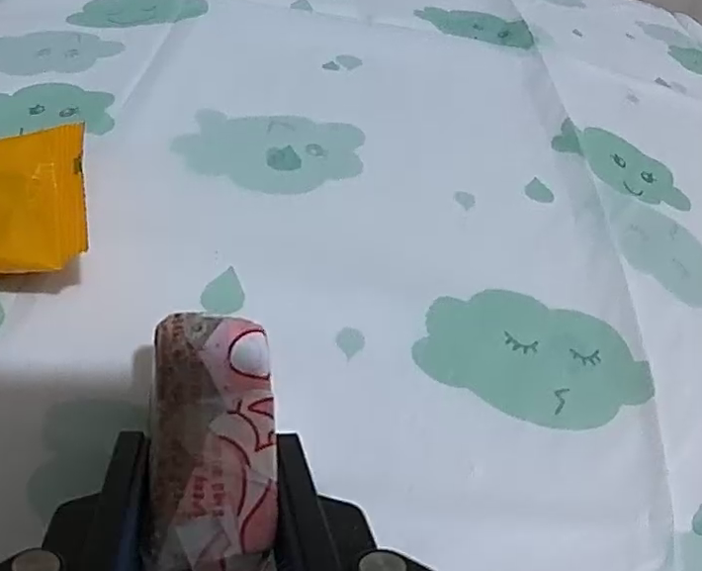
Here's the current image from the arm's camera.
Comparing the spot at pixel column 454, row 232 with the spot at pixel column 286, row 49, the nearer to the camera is the spot at pixel column 454, row 232.
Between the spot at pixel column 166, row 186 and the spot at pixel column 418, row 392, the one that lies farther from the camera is the spot at pixel column 166, row 186.
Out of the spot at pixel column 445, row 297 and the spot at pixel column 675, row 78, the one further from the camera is the spot at pixel column 675, row 78.
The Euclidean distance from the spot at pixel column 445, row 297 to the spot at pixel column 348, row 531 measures 94 mm.
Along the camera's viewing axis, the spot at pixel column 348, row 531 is 88 mm out.
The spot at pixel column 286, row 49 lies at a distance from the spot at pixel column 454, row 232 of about 123 mm.
